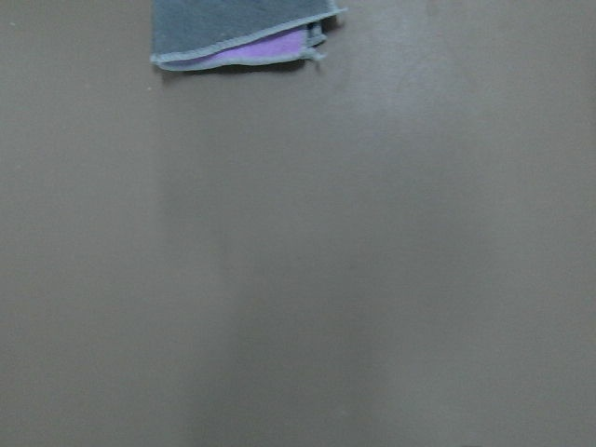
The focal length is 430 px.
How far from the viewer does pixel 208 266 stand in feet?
0.974

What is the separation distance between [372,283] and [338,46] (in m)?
0.166

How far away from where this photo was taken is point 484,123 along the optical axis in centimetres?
28.4

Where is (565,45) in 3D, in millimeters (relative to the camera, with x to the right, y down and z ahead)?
(176, -117, 283)

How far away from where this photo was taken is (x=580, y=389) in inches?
10.34

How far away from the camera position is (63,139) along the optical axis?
1.049ft

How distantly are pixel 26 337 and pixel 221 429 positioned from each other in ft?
0.510

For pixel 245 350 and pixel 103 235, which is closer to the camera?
pixel 245 350

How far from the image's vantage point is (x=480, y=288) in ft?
0.903

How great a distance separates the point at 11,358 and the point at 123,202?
0.138 metres

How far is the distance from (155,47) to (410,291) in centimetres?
24.5

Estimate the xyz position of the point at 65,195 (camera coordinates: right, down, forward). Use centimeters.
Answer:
(-17.1, -2.0, 31.5)

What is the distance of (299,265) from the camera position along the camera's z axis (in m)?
0.290

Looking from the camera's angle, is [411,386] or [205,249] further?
[205,249]

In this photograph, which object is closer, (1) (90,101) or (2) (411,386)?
(2) (411,386)

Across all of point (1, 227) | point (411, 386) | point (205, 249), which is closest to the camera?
point (411, 386)

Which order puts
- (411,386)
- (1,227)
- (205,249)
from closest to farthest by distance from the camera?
(411,386), (205,249), (1,227)

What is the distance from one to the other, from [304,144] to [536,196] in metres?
0.154

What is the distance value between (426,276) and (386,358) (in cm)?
5.9

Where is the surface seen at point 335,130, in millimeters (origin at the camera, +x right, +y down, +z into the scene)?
(25, -63, 295)

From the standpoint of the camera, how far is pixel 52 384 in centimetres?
30.2

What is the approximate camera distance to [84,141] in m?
0.318

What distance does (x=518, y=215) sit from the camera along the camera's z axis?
0.277 m
